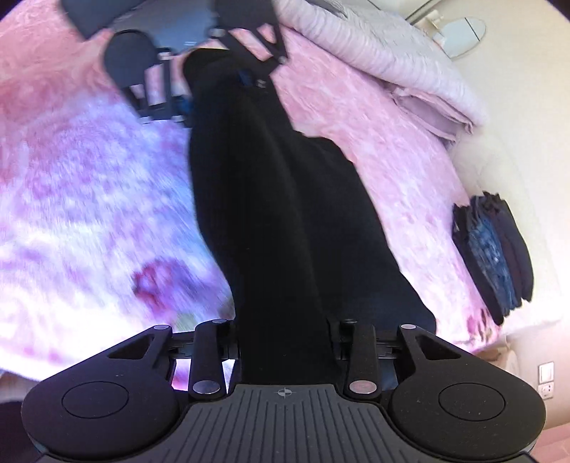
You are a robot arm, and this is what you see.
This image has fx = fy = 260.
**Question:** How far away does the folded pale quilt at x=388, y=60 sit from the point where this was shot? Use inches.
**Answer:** 24.5 in.

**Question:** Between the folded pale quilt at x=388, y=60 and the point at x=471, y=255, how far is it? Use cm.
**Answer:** 61.7 cm.

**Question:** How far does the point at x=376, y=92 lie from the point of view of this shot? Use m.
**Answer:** 0.656 m.

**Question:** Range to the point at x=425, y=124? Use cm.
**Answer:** 82.7 cm.

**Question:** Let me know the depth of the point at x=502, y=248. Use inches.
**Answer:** 20.0 in.

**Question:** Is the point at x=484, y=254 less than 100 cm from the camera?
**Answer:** Yep.

